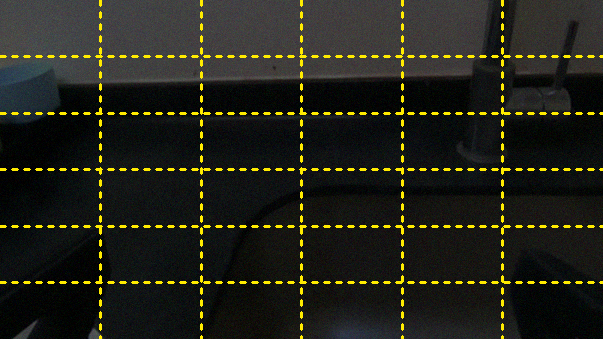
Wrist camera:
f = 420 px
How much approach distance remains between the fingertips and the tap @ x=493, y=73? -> 302 millimeters ahead.
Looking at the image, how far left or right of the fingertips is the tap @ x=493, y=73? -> About 169 millimeters right, I think.
